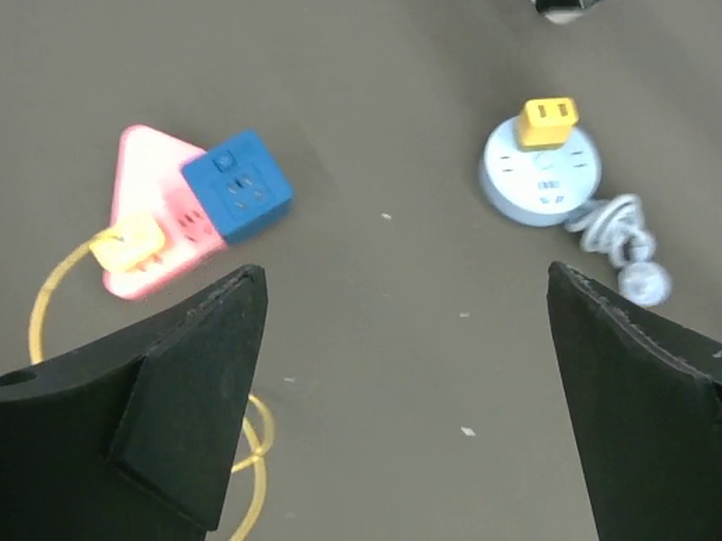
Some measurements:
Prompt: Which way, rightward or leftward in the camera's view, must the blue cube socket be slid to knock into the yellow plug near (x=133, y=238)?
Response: leftward

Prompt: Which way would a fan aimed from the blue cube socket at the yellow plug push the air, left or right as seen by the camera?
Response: left

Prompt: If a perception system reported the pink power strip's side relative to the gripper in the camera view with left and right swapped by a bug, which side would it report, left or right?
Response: right

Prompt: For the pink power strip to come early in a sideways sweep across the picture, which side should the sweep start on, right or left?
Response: left

